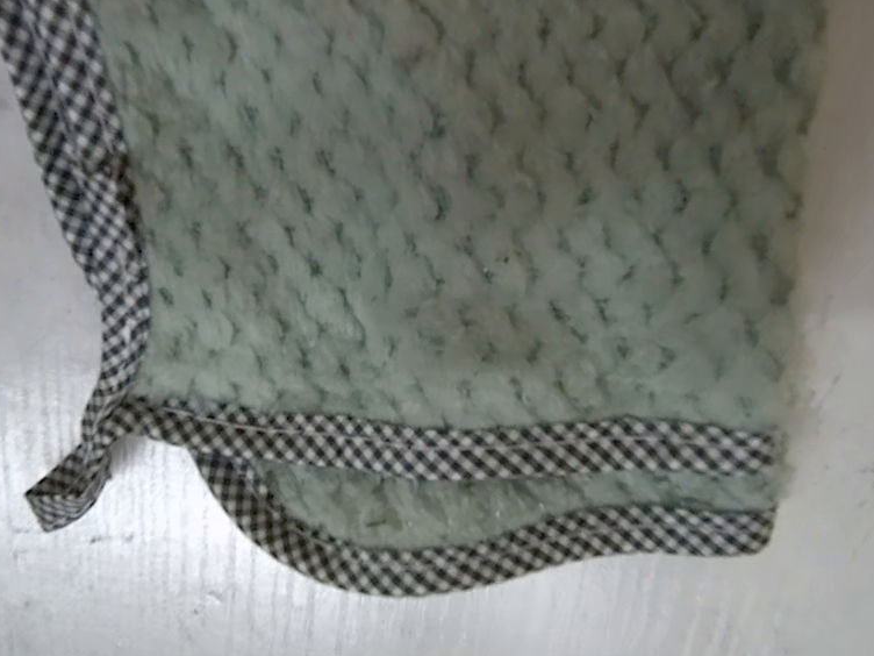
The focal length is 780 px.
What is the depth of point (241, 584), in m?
0.176
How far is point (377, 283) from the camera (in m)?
0.133
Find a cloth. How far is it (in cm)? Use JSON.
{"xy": [412, 31], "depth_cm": 11.8}
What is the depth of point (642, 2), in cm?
12.0
